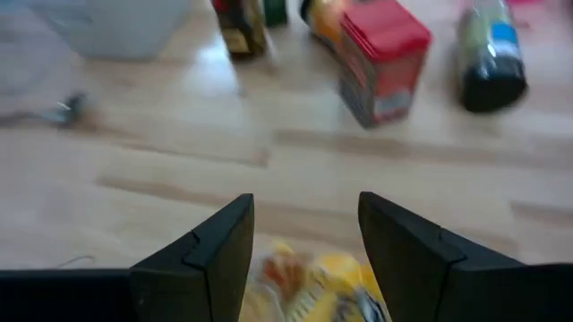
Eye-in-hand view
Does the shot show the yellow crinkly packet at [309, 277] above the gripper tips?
No.
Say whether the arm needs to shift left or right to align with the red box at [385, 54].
Right for the red box at [385, 54].
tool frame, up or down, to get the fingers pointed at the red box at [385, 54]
The gripper should go up.
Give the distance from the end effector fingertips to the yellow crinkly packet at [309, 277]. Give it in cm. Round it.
approx 6 cm
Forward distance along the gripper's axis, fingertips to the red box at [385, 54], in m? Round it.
Around 0.11 m to go.
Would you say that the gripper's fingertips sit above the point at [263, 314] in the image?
Yes.
